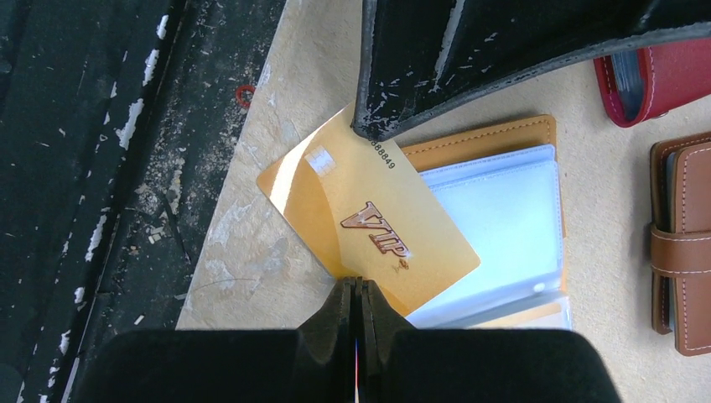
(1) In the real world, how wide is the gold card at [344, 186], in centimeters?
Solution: approximately 5.4 centimeters
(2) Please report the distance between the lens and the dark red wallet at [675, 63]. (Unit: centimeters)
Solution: approximately 14.5 centimeters
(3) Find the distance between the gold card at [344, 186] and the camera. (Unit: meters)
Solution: approximately 0.146 meters
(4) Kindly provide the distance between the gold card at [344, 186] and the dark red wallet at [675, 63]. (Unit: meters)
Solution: approximately 0.142 meters
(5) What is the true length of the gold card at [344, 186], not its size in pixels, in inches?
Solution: approximately 3.4 inches
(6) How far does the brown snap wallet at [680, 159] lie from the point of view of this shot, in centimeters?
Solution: approximately 15.6 centimeters
